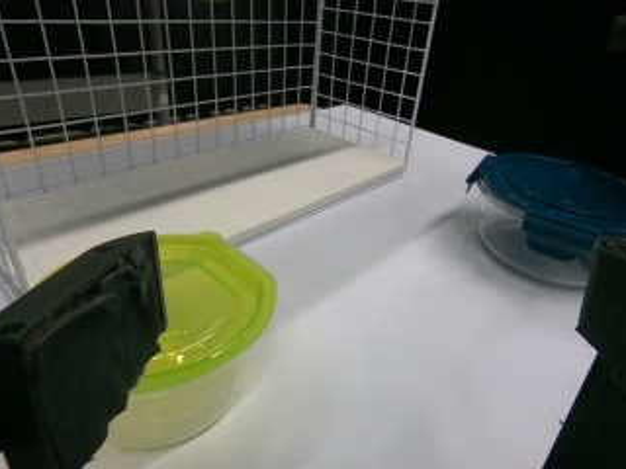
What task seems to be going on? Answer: Handling lidded food containers
Looking at this photo, would you say the surface at 402,292 is nearer to the camera than the surface at 257,423? Answer: no
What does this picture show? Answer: Two clear food containers, one with a yellow-green lid and one with a blue lid, sit near a white wire rack, with dark gripper fingers at the edges of the view.
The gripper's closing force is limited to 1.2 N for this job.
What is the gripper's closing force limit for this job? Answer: The closing force limit is 1.2 N.
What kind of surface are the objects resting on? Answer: They are resting on a smooth white surface.
is the yellow-green-lidded container at 196,323 behind the blue-lidded container at 568,213 depth-wise Answer: no
